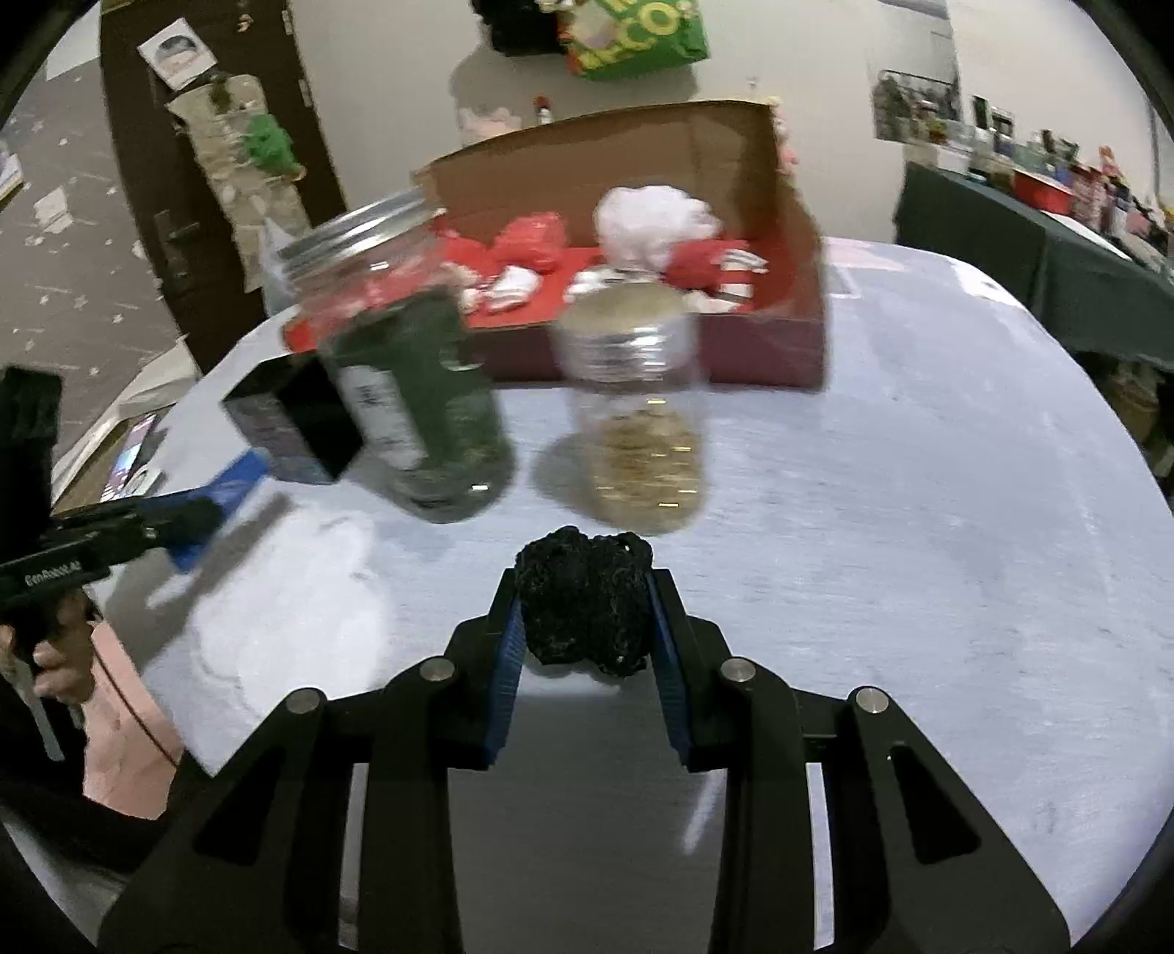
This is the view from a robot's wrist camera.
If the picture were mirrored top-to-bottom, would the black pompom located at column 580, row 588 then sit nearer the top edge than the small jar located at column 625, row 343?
yes
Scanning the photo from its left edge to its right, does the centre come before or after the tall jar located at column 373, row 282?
after
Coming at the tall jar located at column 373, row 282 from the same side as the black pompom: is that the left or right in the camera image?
right
